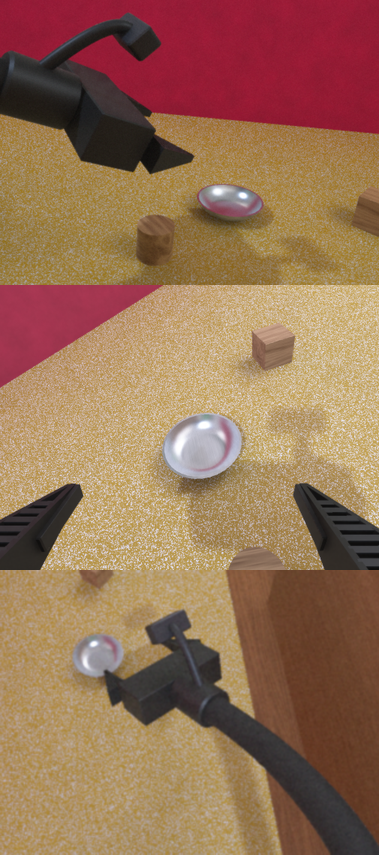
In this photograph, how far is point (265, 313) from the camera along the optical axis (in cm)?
53.5

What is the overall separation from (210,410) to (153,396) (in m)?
0.115

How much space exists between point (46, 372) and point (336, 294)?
0.706 metres

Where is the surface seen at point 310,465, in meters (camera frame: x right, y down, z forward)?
(0.147, 0.046, 0.271)

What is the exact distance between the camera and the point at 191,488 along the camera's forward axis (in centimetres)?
28.8

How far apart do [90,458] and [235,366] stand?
0.292m

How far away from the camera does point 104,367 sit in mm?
520

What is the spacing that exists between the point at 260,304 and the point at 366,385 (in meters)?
0.355

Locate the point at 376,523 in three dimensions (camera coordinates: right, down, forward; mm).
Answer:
(186, 95, 217)

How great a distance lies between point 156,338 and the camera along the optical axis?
559mm

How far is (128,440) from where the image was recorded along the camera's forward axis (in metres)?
0.364

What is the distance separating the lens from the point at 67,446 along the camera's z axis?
0.384 m

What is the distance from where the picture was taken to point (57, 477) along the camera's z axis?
1.142 ft

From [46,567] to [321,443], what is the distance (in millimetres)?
349

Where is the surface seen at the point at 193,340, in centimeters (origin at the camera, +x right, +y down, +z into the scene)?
(1.0, -19.7, 52.0)

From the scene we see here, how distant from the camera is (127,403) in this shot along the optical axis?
42.3cm

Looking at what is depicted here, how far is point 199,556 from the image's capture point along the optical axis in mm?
239
